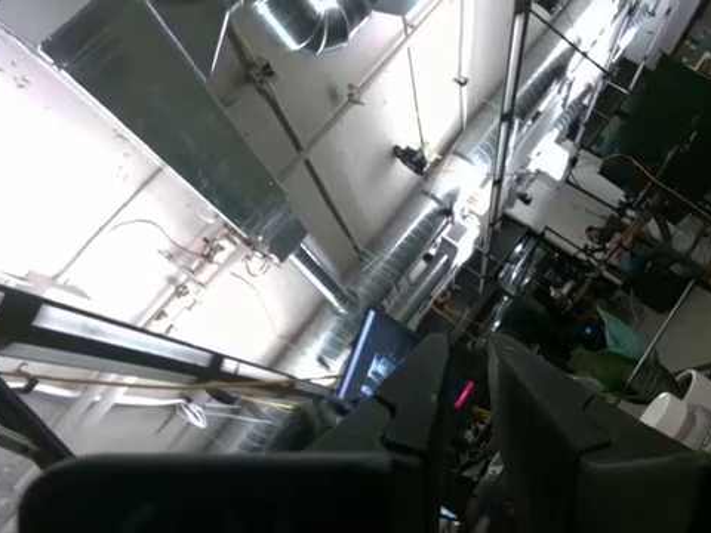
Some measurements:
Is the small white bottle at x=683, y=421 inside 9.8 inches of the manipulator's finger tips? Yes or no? no
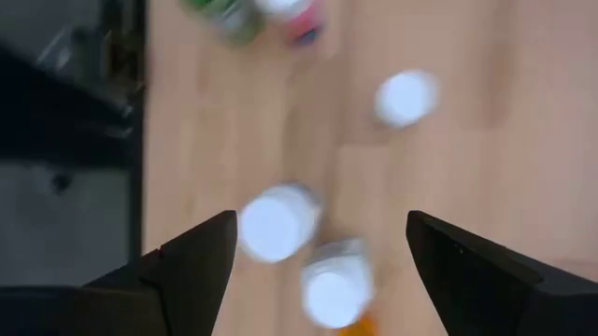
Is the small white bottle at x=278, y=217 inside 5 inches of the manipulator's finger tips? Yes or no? yes
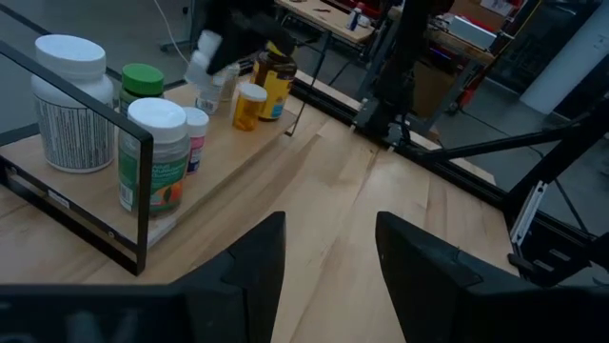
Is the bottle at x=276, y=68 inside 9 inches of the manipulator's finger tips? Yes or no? no
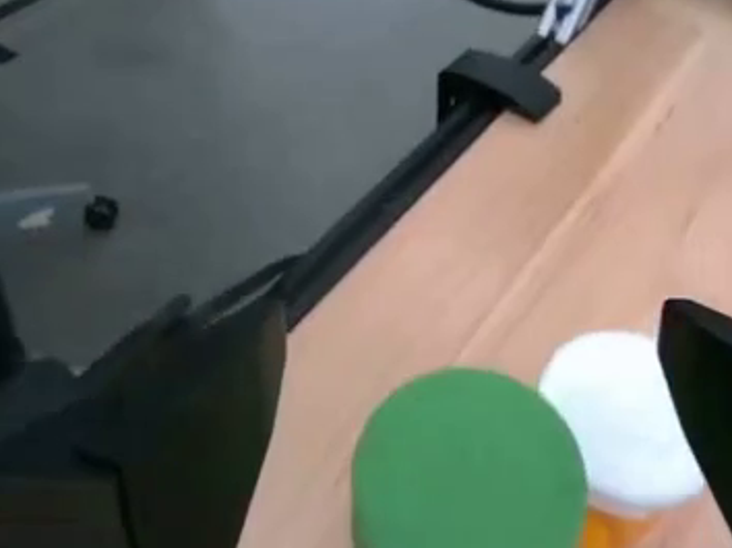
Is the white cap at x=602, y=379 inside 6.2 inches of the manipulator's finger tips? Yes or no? yes
